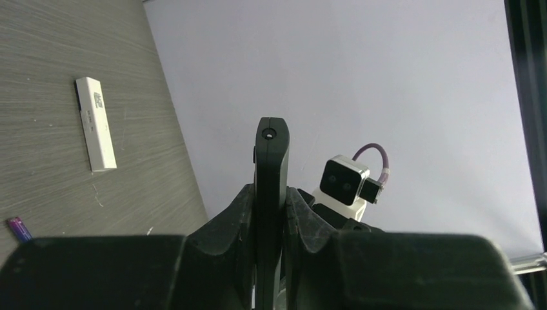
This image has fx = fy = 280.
camera depth of the surface at 229,164:
83.1 centimetres
camera depth of the black remote control at pixel 271,152:
10.4 centimetres
camera depth of the surface at 371,78:
77.6 centimetres
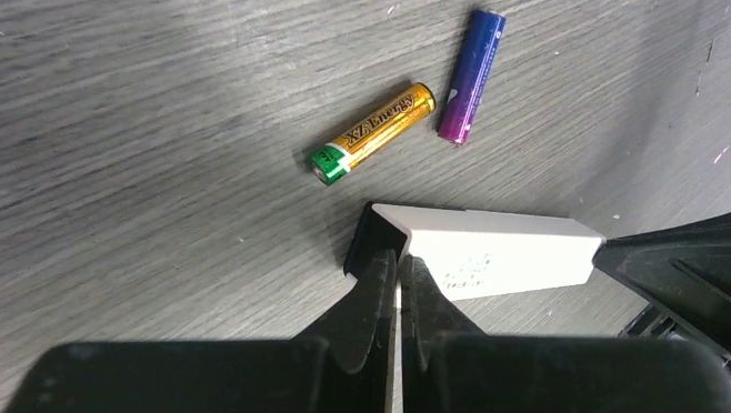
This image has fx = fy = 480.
camera depth of the surface at 371,134:
13.9 centimetres
camera depth of the purple battery at pixel 470,74:
15.3 centimetres
camera depth of the orange-yellow battery at pixel 372,132:
13.9 centimetres
